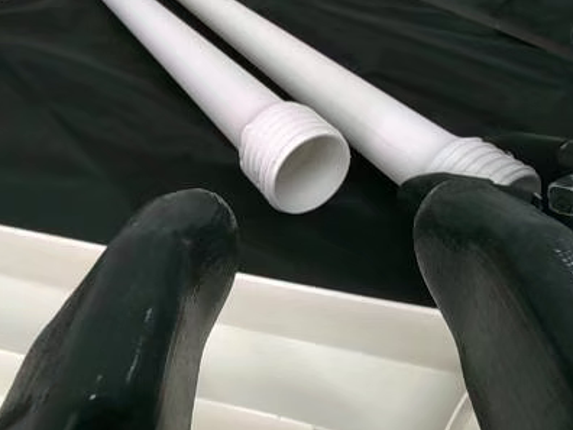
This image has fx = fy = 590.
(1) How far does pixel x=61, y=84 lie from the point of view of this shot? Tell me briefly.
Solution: Around 38.2 cm.
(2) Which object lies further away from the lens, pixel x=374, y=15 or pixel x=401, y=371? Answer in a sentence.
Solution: Pixel x=374, y=15 lies farther out.
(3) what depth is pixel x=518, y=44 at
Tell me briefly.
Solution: Around 40.2 cm.
